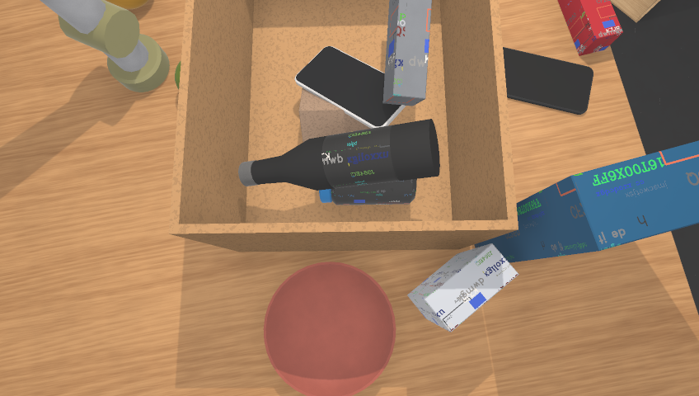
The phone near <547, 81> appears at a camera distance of 614 millimetres.
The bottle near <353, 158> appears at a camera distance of 445 millimetres.
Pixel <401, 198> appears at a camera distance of 533 millimetres.
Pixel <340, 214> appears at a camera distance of 590 millimetres.
